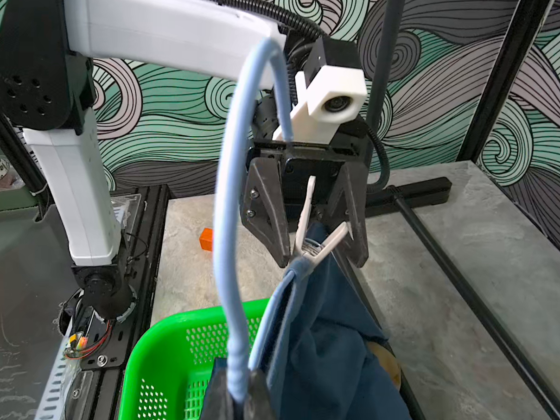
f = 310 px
[INFO] nearer of the surface at (486, 124) and the surface at (338, 196): the surface at (338, 196)
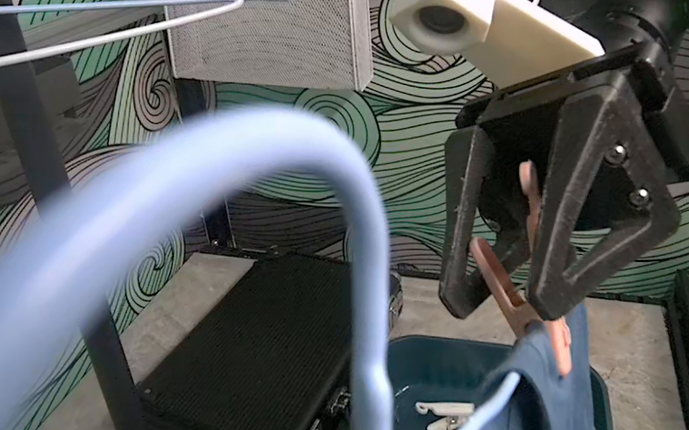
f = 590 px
[INFO] nearer of the surface at (552, 54) and the surface at (451, 92): the surface at (552, 54)
